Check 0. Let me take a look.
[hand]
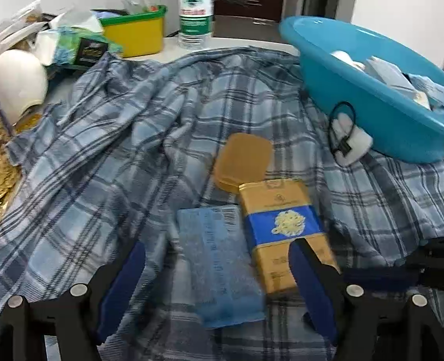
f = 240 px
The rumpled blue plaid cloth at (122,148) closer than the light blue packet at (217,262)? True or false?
False
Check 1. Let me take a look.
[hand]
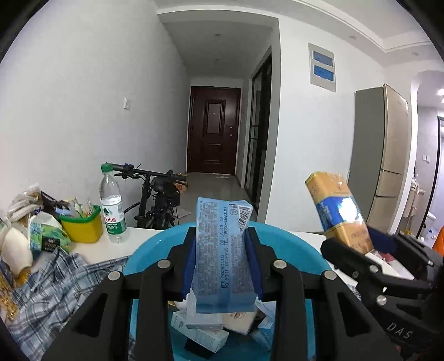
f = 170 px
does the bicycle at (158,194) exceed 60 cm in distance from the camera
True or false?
True
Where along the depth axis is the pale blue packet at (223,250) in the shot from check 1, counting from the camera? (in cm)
11 cm
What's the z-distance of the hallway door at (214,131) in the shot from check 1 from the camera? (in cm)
378 cm
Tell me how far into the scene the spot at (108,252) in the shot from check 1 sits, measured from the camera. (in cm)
37 cm
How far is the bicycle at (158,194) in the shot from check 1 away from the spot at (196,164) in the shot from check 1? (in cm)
273 cm
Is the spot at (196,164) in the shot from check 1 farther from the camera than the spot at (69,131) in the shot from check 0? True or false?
True
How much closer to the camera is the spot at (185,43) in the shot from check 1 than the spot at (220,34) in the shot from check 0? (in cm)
64 cm
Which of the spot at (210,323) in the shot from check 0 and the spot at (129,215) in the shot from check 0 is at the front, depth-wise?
The spot at (210,323) in the shot from check 0
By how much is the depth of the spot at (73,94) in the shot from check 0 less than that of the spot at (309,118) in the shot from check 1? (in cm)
113 cm
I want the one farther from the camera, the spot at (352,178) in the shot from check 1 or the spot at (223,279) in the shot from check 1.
The spot at (352,178) in the shot from check 1
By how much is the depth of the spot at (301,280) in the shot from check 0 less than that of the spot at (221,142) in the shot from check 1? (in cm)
378 cm
